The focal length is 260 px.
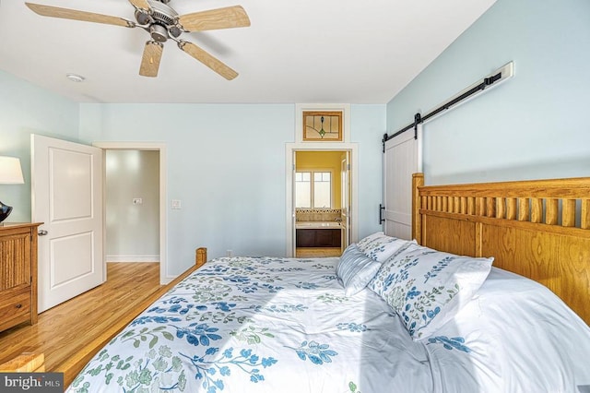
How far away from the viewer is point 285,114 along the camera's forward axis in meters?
3.57

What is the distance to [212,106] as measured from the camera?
11.7 ft

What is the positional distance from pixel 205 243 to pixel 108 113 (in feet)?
7.22

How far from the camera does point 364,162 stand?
3.60 m

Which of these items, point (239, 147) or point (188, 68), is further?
point (239, 147)

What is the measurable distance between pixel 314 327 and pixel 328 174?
628 centimetres

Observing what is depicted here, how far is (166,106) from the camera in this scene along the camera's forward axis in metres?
3.58

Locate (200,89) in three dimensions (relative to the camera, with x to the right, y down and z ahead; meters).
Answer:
(-1.10, -1.25, 3.07)

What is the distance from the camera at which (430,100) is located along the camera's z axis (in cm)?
244

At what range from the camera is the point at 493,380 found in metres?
0.88

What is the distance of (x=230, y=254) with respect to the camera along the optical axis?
11.7 ft

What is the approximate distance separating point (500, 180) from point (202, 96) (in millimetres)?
3168

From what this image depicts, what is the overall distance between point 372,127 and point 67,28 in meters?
3.21

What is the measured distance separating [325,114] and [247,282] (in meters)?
2.63

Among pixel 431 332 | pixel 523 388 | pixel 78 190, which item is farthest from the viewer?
pixel 78 190

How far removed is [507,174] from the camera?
1.53 meters

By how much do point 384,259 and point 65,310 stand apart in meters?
3.39

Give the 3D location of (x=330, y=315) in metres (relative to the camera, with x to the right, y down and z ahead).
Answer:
(0.17, 0.58, 1.28)

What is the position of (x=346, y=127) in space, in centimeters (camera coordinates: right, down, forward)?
(69, -93, 358)

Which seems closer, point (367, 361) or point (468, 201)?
point (367, 361)

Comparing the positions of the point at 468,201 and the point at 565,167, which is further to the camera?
the point at 468,201

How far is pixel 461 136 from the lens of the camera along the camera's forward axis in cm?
198

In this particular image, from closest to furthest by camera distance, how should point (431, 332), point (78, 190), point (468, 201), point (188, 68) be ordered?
point (431, 332) < point (468, 201) < point (188, 68) < point (78, 190)
